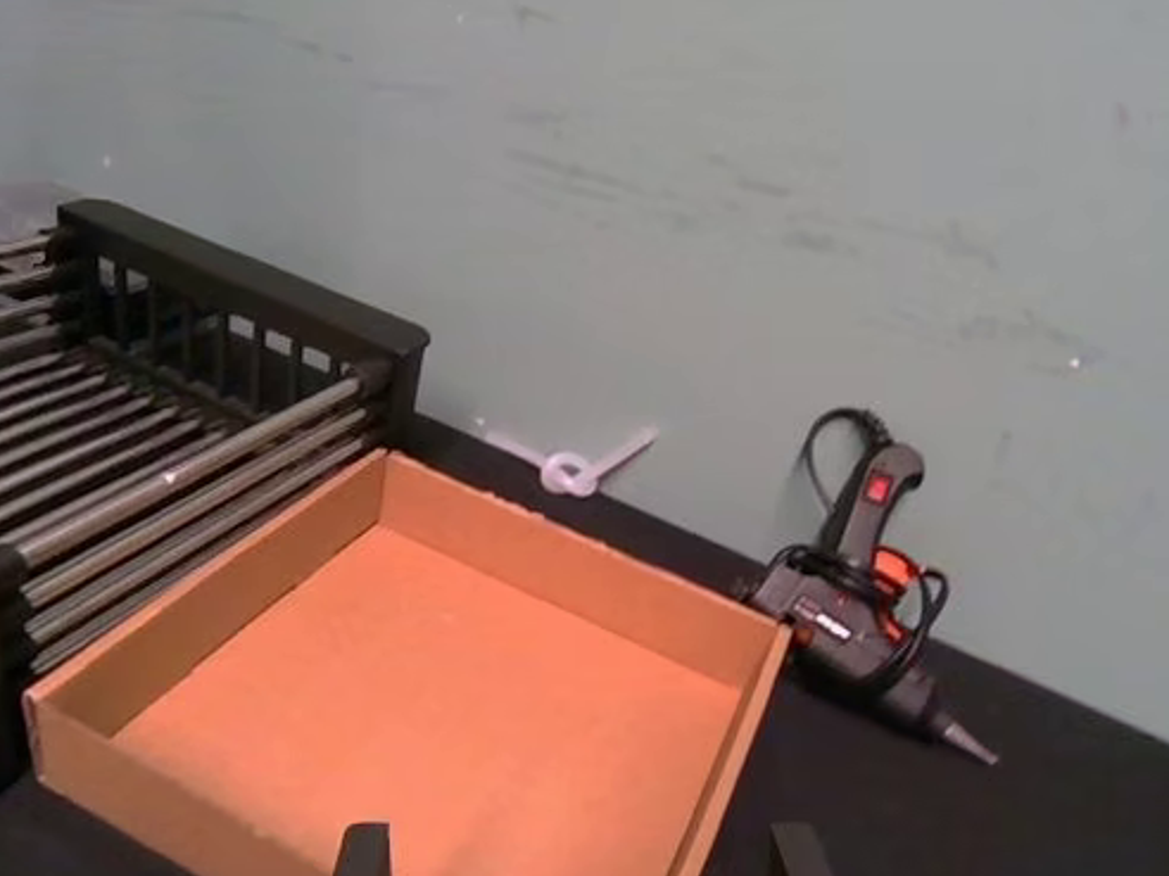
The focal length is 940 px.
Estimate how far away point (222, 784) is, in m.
0.312
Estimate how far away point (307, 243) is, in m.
0.533
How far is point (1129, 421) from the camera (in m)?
0.395
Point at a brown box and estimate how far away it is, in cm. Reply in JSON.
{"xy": [412, 654], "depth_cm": 38.4}
